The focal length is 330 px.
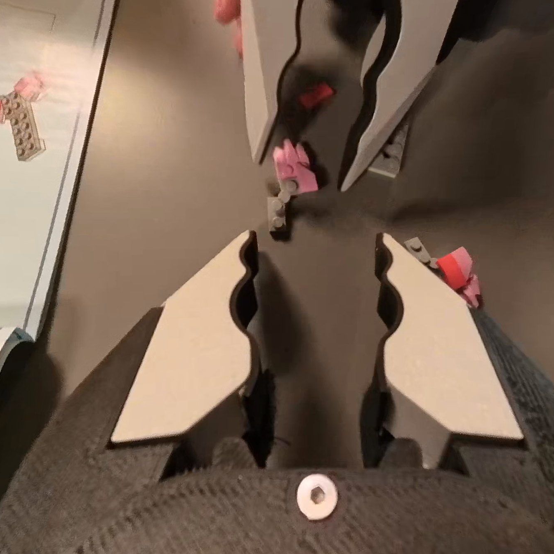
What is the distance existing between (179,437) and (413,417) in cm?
4.5

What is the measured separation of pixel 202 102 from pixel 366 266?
11.5 centimetres

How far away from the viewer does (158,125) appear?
168mm

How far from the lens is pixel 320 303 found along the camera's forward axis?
6.12 inches

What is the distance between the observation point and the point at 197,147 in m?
0.167

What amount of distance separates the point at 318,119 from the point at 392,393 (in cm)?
14.9

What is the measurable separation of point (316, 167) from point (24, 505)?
0.154m

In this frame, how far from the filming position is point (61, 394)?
0.485ft

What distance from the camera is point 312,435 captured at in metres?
0.146

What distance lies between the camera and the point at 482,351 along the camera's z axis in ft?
0.243

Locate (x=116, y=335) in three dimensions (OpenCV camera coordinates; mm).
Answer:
(-66, 24, 152)

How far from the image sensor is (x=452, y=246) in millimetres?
161

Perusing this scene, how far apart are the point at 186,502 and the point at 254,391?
2.3 cm

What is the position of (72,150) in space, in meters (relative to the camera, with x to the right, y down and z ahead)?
(-0.090, -0.058, 0.164)

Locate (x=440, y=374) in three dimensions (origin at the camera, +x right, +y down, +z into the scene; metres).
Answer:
(0.037, 0.022, 0.070)

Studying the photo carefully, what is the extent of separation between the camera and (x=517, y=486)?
0.051 meters

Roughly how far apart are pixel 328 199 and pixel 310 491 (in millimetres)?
135

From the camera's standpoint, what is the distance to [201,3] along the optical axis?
0.179m
